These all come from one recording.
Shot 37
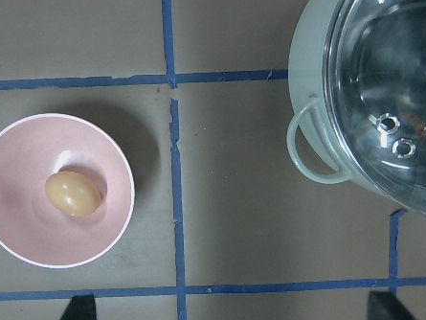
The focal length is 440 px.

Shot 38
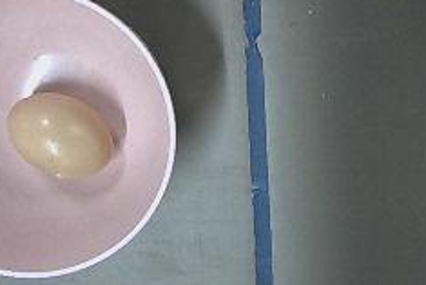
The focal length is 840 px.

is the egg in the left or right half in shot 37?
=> left
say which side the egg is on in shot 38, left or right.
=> left
